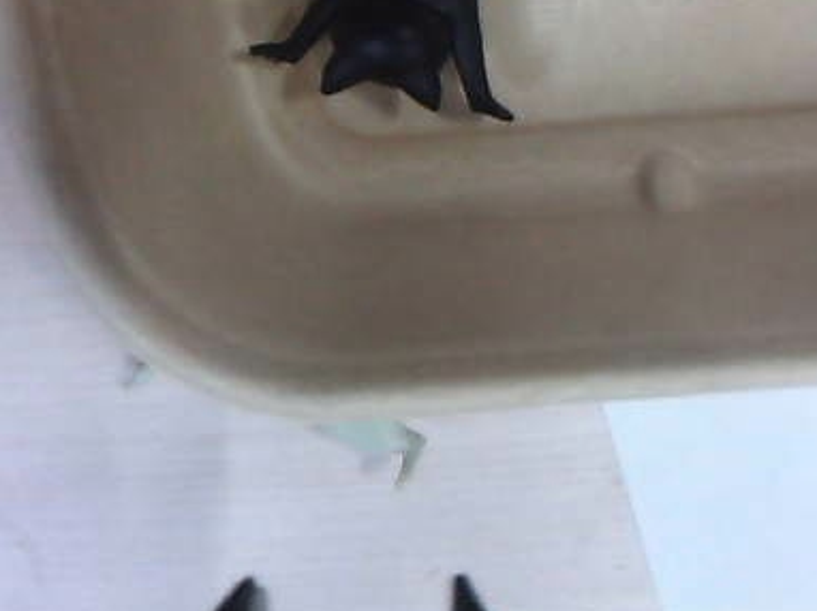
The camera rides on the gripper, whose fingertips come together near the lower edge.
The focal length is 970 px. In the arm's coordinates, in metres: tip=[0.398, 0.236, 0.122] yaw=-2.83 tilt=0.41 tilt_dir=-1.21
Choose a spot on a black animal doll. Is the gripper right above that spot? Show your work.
Black animal doll: pixel (401, 9)
Going straight down, the gripper lands at: (399, 435)
Gap right in the picture ~ -0.004 m
Gap up in the picture ~ 0.060 m
Picture right, in the arm's axes = (cos(yaw), sin(yaw)) = (cos(-2.83), sin(-2.83)) = (-0.952, -0.307)
Picture up, in the arm's axes = (-sin(yaw), cos(yaw)) = (0.307, -0.952)
Move = gap right * picture right + gap up * picture up = -0.004 * (-0.952, -0.307) + 0.060 * (0.307, -0.952) = (0.022, -0.056) m
New position = tip + move = (0.398, 0.236) + (0.022, -0.056) = (0.420, 0.180) m
Length of the move = sqrt(0.022**2 + (-0.056)**2) = 0.060 m
Lined up (within 0.02 m)? 0.060 >= 0.02, so no
